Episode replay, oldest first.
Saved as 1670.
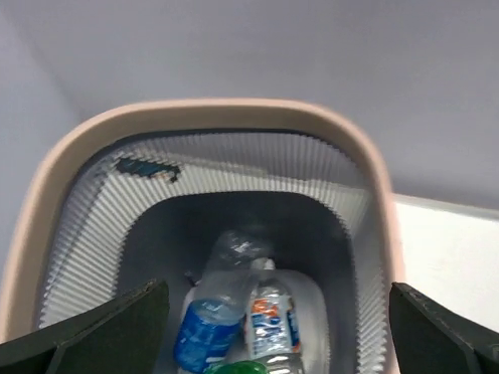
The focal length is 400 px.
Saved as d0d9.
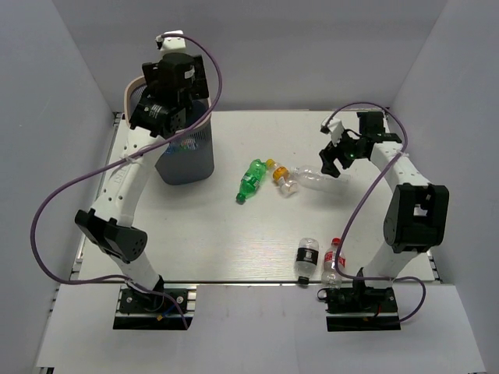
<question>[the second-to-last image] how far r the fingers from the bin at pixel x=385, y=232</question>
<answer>around 0.140 m</answer>
